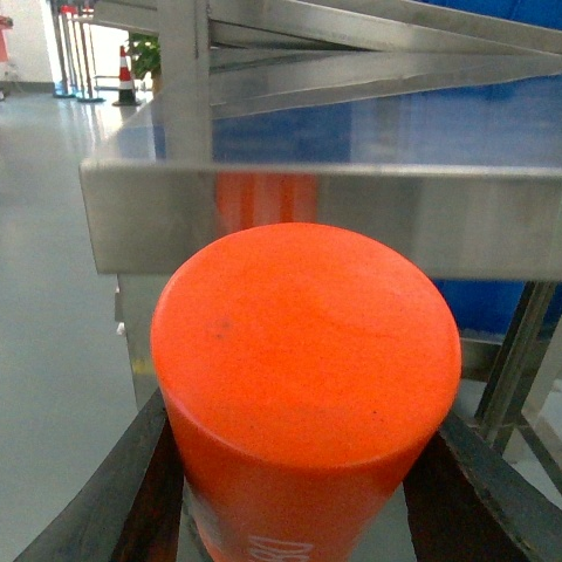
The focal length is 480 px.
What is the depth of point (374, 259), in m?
0.074
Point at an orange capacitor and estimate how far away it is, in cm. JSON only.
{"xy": [305, 388], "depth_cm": 6.6}
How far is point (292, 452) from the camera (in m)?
0.061
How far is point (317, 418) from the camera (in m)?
0.063
